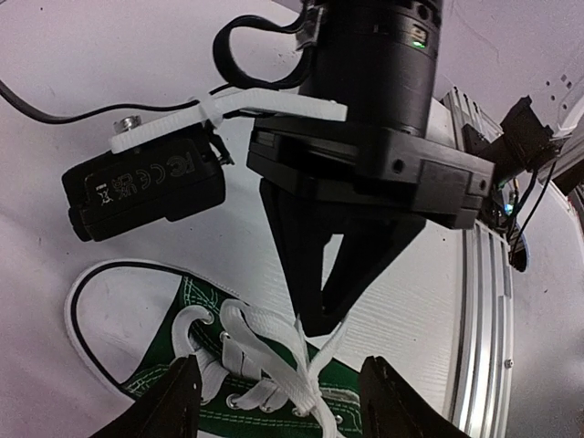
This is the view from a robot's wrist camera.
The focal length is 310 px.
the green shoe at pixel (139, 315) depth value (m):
0.143
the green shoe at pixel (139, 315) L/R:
left
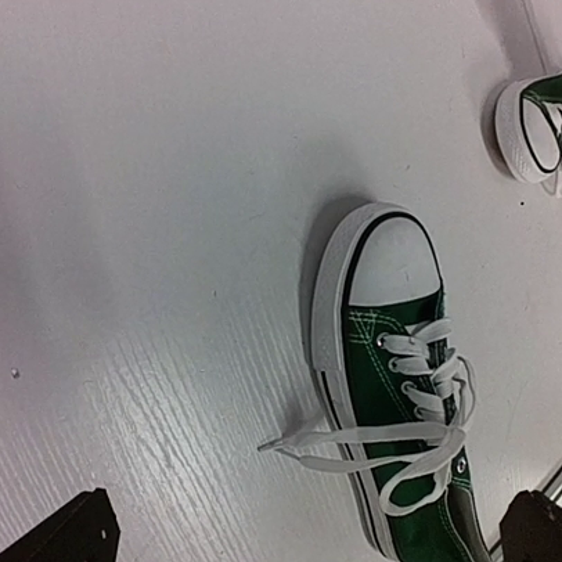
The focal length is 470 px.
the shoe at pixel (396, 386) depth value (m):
0.267
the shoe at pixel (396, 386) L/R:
right
